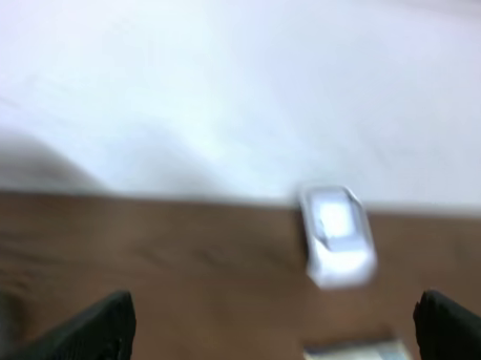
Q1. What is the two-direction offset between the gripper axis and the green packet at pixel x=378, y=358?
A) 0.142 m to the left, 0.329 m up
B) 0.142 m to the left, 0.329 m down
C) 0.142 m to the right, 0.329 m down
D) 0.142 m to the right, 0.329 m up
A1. C

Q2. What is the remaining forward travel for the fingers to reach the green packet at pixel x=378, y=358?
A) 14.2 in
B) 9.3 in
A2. B

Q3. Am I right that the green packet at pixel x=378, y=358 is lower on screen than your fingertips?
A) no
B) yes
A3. B

